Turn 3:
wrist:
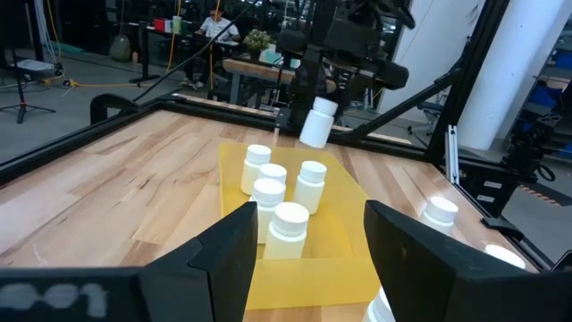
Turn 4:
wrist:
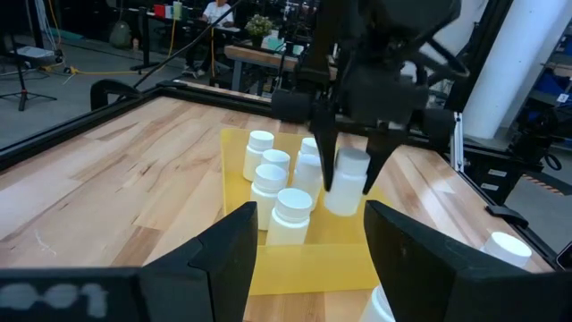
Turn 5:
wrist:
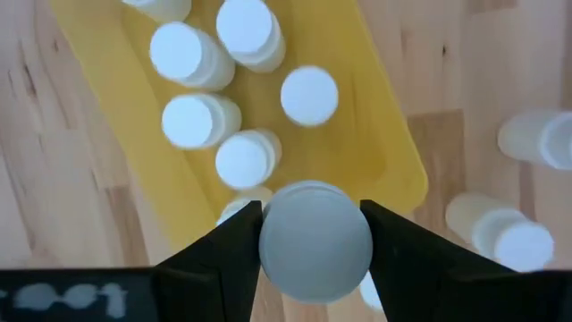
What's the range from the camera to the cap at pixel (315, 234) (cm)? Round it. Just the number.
9
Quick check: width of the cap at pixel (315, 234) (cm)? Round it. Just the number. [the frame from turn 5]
4
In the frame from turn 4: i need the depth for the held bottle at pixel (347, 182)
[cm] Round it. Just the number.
31
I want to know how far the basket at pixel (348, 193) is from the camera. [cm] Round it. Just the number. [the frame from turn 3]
41
